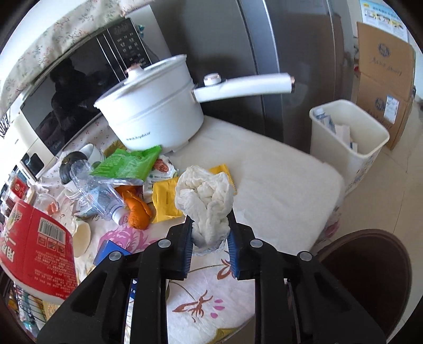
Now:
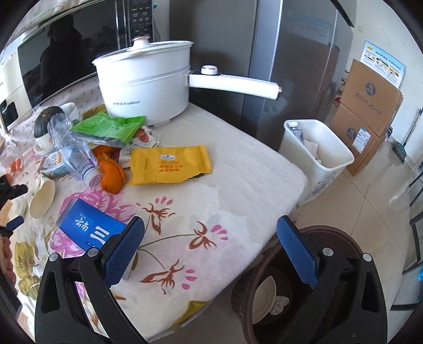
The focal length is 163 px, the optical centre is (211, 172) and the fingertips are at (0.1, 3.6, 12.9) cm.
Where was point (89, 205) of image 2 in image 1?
[119, 247]
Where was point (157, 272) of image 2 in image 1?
[187, 302]
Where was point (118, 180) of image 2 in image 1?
[144, 217]
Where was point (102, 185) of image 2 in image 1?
[131, 223]
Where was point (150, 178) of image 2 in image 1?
[173, 213]
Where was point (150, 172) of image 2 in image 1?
[171, 207]
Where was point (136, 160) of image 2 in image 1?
[157, 195]
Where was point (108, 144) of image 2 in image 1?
[128, 183]
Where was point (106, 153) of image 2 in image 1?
[130, 190]
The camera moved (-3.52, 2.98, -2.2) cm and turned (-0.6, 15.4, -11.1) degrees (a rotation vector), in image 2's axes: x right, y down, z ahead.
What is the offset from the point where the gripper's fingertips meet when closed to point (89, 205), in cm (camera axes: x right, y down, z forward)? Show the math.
Match in image 1: (119, 247)
Lens distortion: large, but it has little effect on this depth
Corrected for the turn = (119, 247) rotated by (0.6, -15.4, 11.1) degrees = (32, 234)
Parallax in x = 32 − 89 = -57 px
Pixels from centre = 32 − 211 = -179 px
Depth = (focal length × move right − pixels from centre × move ahead) / parallax = (163 × (-3.52) − (-179) × (-2.2)) / (-57) = (-573.76 − 393.8) / (-57) = -967.56 / (-57) = 17.0 cm
Right of the camera ≈ -16.4 cm
Down from the camera ≈ 4.4 cm
From the fingertips = (right, down, depth) − fingertips = (-16.4, 4.4, 17.0) − (0.1, 3.6, 12.9) = (-16.5, 0.8, 4.1) cm
Between the fingers? no
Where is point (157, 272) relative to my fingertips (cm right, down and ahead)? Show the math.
Match in image 1: (187, 302)
Lens distortion: too large to triangulate
Depth ≈ 16.1 cm
Right of the camera ≈ -6.5 cm
Down from the camera ≈ 11.9 cm
From the fingertips = (right, down, depth) − fingertips = (-6.5, 11.9, 16.1) − (0.1, 3.6, 12.9) = (-6.6, 8.3, 3.2) cm
Between the fingers? no
